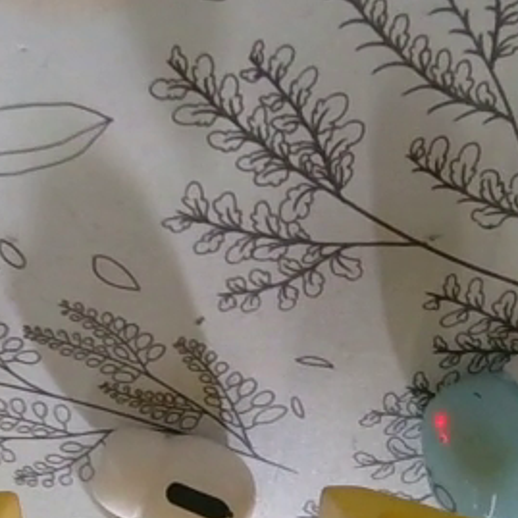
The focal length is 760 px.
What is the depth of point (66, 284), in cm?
9.7
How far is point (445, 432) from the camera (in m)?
0.093
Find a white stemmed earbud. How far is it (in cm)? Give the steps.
Pixel: (181, 488)
Edges: (119, 517), (248, 473)
Size in pixels = √((248 − 119)² + (517 − 473)²) = 136 px
Physical size ≈ 1.9 cm
Depth = focal length × physical size / size in pixels = 760 × 1.9 / 136 = 10.6 cm
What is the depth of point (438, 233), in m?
0.091
